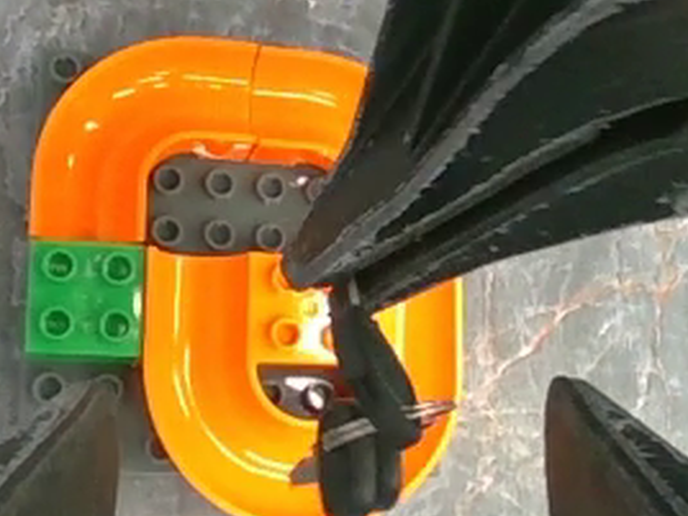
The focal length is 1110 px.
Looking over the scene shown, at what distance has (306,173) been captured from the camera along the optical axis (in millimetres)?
349

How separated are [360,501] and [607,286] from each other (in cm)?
21.8

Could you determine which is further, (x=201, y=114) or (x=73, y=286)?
(x=201, y=114)

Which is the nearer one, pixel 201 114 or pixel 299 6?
pixel 201 114

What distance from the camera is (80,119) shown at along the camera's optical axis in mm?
316

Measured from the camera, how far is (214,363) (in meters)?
0.313

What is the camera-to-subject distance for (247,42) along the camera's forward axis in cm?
33.3

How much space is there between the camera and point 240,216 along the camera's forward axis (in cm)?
34.1

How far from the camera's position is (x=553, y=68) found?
0.492 ft

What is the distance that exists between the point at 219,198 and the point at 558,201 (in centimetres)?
18.1

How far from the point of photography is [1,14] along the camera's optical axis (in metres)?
0.343

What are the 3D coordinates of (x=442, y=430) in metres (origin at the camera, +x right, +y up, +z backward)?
(0.029, -0.051, -0.329)

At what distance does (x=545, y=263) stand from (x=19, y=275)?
0.174m

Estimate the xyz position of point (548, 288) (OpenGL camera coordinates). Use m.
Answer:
(0.070, -0.011, -0.380)

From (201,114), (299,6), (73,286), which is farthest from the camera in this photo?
(299,6)

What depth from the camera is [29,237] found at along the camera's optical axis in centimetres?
33.2

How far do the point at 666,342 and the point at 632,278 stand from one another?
0.083 ft

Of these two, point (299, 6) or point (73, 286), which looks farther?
point (299, 6)

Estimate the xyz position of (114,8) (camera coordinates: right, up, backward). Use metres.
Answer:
(-0.073, 0.079, -0.354)

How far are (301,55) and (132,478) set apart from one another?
0.447 feet

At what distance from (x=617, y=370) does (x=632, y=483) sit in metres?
0.286

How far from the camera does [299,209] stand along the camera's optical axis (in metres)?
0.346

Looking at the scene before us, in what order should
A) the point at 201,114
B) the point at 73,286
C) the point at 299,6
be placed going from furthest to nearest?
the point at 299,6, the point at 201,114, the point at 73,286
